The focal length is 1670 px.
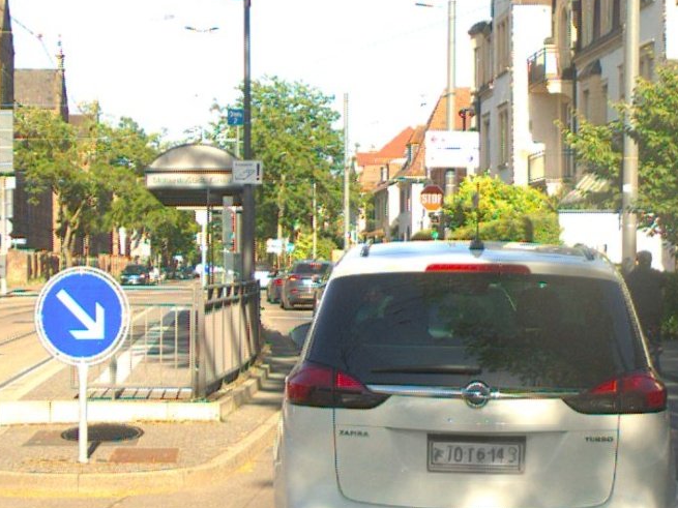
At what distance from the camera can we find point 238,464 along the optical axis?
1232 centimetres

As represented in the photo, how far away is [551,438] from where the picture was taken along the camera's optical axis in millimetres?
6806

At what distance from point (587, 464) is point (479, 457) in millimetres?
445

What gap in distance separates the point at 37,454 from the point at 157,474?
4.11 feet

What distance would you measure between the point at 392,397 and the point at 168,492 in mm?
4771

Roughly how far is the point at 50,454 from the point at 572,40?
50647 millimetres

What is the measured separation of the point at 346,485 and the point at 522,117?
57712 mm

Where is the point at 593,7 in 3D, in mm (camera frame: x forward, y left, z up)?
(58460, -8949, 8254)

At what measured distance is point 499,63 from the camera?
222 ft

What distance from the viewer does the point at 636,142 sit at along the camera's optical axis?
31.6 meters

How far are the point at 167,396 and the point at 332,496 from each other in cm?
831

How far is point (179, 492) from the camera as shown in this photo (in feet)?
37.0

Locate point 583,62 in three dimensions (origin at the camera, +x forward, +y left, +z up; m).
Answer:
(59.35, -8.73, 6.50)

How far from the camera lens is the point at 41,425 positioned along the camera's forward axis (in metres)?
14.4

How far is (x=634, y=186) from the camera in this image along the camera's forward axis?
31508mm

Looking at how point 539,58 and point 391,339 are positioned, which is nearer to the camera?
point 391,339

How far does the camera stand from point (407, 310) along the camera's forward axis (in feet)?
22.8

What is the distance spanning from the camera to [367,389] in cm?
699

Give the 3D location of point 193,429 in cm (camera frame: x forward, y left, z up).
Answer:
(1390, 121, -139)
